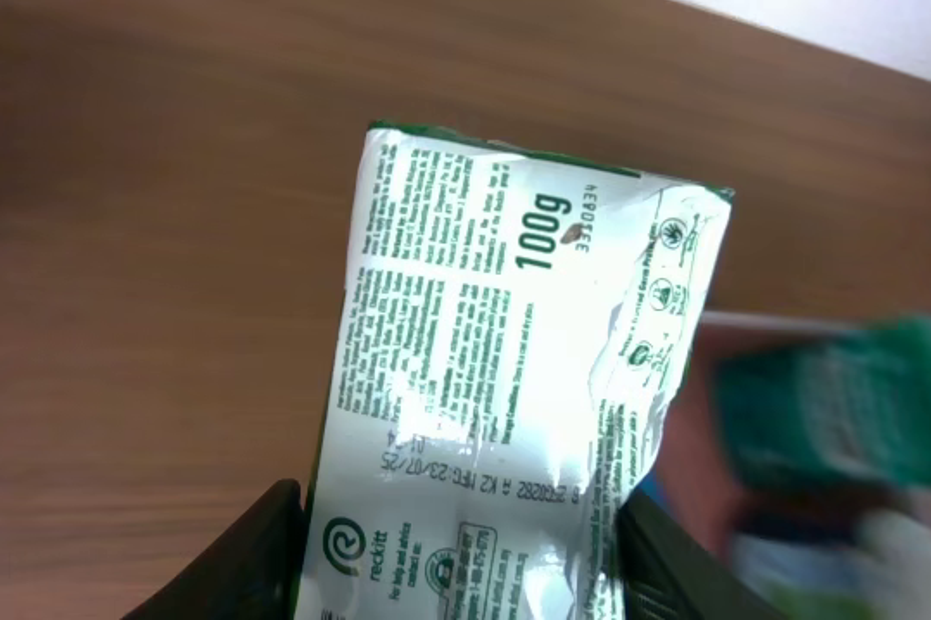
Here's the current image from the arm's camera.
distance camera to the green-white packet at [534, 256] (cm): 8
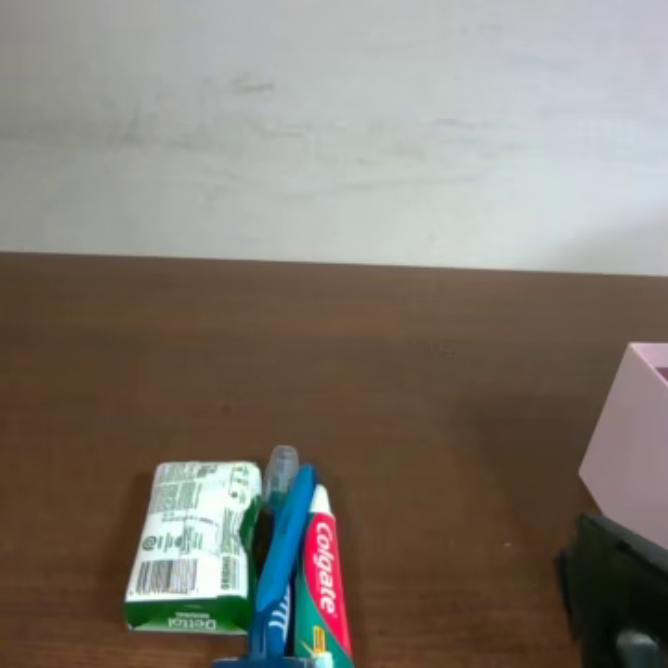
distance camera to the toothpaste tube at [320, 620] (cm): 25
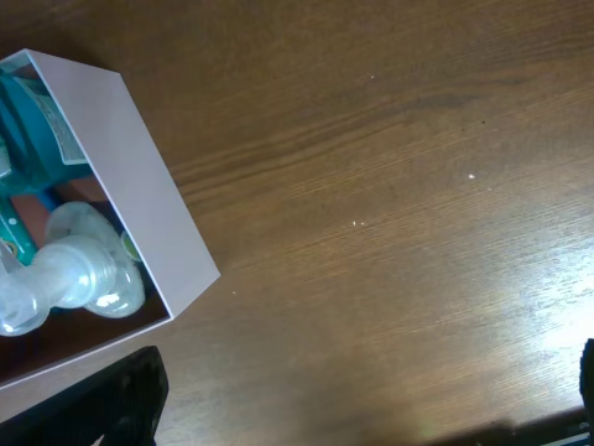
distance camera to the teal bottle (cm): 23
